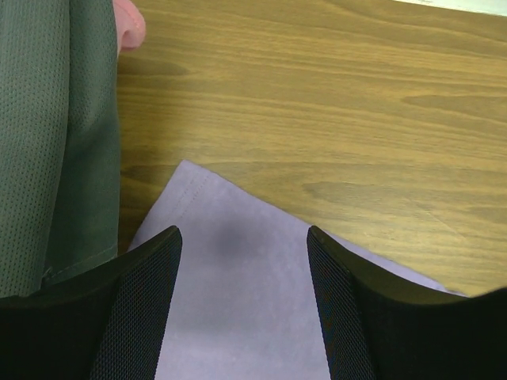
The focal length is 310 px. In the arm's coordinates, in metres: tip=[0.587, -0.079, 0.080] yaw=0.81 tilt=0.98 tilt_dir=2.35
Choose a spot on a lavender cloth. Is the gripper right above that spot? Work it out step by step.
Lavender cloth: at (243, 322)
Going straight down, the gripper lands at: (242, 231)
Offset right in the picture ≈ 0.001 m
Offset up in the picture ≈ -0.059 m
Picture right, in the arm's axes = (cos(yaw), sin(yaw)) = (cos(0.81), sin(0.81)) = (0.689, 0.724)
Picture up, in the arm's axes = (-sin(yaw), cos(yaw)) = (-0.724, 0.689)
Move = offset right · picture right + offset up · picture up = 0.001 · (0.689, 0.724) + (-0.059) · (-0.724, 0.689) = (0.043, -0.040) m
New position = tip + move = (0.587, -0.079) + (0.043, -0.040) = (0.630, -0.119) m
Length of the move = √(0.043² + (-0.040)²) = 0.059 m
Lined up (within 0.02 m)? 0.059 ≥ 0.02, so no
